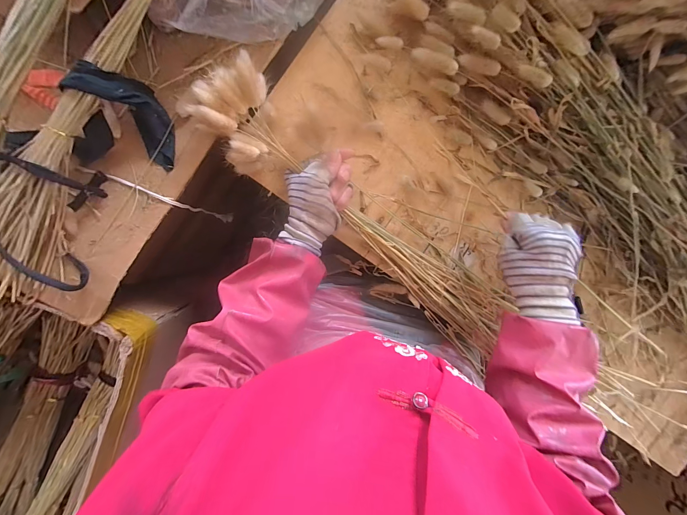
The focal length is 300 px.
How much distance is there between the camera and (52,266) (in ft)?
1.103

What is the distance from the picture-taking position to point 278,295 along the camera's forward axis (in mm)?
330

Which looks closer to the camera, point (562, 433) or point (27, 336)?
point (562, 433)

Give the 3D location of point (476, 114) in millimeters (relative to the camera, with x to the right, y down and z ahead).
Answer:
(184, -199, 411)

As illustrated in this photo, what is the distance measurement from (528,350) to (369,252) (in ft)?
0.719

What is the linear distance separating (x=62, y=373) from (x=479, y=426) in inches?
26.88

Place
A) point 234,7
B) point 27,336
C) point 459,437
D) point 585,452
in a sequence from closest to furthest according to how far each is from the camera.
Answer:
point 459,437 → point 585,452 → point 234,7 → point 27,336

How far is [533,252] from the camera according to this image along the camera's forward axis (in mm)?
319

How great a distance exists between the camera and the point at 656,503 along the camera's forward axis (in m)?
0.863

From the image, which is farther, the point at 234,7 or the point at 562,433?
the point at 234,7

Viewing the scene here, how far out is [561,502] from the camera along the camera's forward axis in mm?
212

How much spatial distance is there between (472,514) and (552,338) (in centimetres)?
19.9

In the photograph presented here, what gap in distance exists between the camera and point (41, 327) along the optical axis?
20.22 inches

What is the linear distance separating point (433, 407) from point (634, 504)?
49.08 inches

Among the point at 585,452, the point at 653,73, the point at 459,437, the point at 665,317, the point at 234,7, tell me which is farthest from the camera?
the point at 665,317

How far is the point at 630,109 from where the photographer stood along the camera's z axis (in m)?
0.344

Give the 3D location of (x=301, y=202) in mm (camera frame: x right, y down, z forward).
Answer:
(-49, -64, 346)

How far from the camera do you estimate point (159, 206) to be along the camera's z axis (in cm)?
35.3

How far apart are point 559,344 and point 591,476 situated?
0.122 meters

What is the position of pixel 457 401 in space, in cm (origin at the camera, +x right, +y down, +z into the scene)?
(9.1, 11.4, 23.6)

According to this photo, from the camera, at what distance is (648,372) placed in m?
0.476

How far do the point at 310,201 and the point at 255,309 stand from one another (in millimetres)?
137

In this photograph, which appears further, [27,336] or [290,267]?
[27,336]
